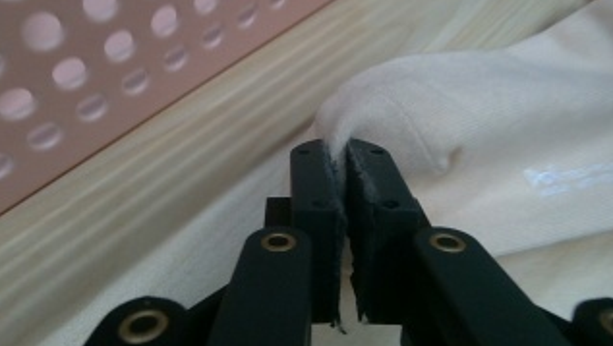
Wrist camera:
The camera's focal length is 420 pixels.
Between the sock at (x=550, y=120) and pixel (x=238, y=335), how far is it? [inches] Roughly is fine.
5 in

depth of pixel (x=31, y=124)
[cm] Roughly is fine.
11 cm

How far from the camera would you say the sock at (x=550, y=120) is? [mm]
130 mm

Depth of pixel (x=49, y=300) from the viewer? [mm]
121 mm

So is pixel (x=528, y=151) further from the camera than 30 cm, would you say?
nope

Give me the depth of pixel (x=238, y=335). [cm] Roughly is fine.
5 cm

